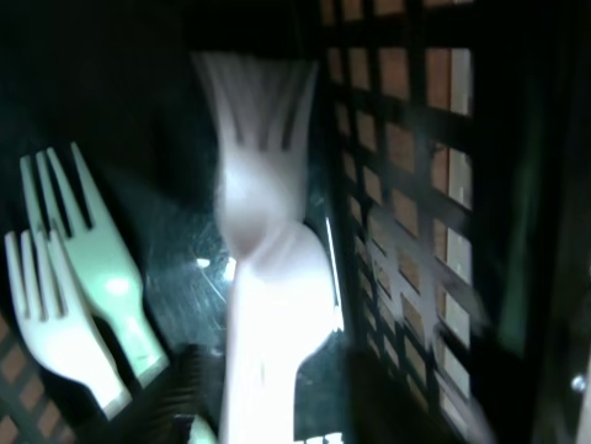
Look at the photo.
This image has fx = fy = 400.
Prompt: Work out how far left or right the pale green plastic fork at (102,264) is from the claw. Reply in plain English.
Response: Probably 49 mm left.

Prompt: Given the gripper's current pointing direction, how far ahead of the fingertips is the pale green plastic fork at (102,264)? Reply in plain English.
Response: About 31 mm.

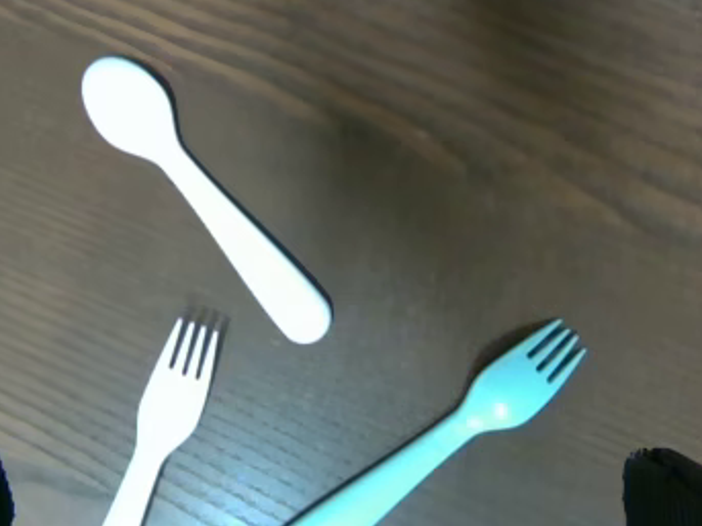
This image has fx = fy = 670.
Prompt: Work out how far left or right the spoon at (127,103) is from the claw. Reply in plain English.
Response: Probably 80 mm left.

Prompt: Given the gripper's current pointing direction, how far ahead of the fingertips is the spoon at (127,103)? Reply in plain English.
Response: About 224 mm.

